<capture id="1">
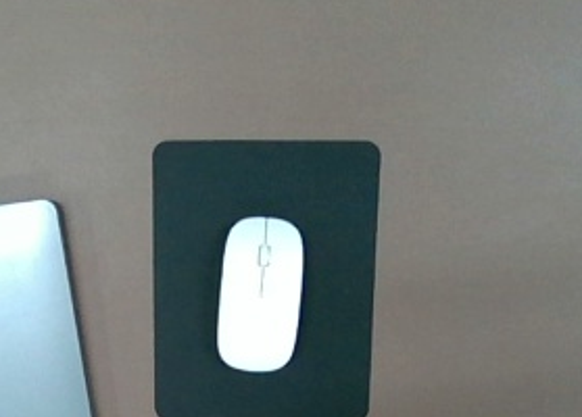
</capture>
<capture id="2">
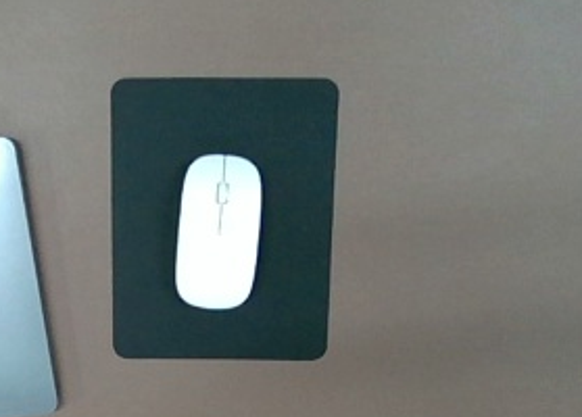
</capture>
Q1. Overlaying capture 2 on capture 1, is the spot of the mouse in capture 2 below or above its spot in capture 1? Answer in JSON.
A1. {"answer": "above"}

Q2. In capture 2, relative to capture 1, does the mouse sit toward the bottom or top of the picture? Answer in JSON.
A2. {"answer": "top"}

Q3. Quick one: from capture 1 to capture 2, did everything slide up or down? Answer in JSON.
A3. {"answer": "up"}

